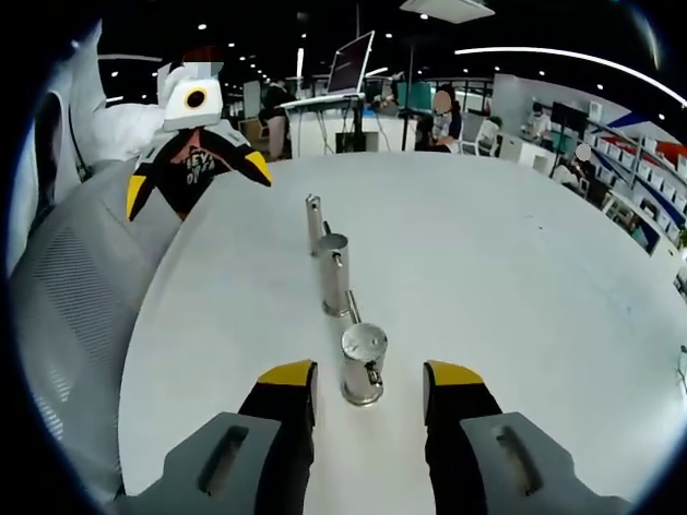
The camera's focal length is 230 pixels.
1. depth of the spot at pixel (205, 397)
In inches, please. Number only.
4.7
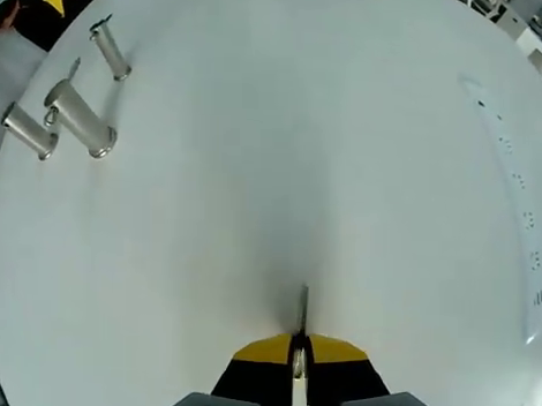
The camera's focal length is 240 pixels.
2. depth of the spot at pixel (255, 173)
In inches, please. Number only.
5.8
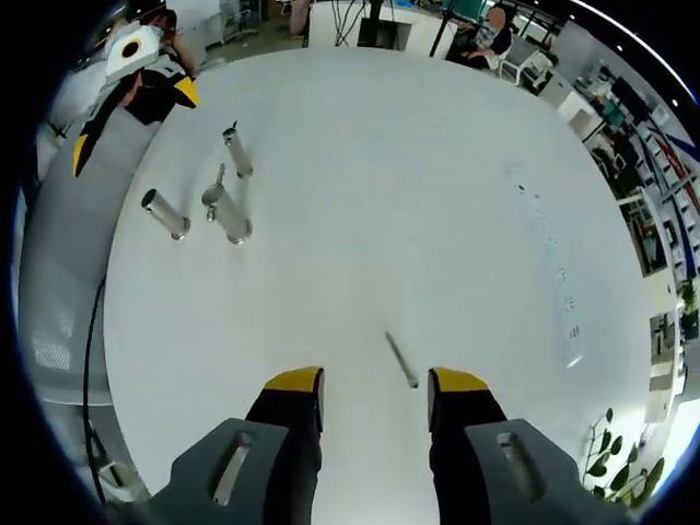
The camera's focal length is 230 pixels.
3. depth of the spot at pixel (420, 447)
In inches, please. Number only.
5.9
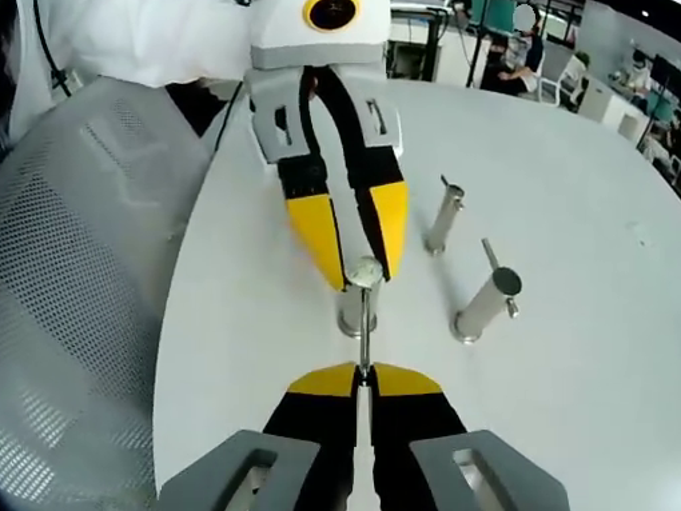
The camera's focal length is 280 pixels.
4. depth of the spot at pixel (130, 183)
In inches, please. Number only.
8.5
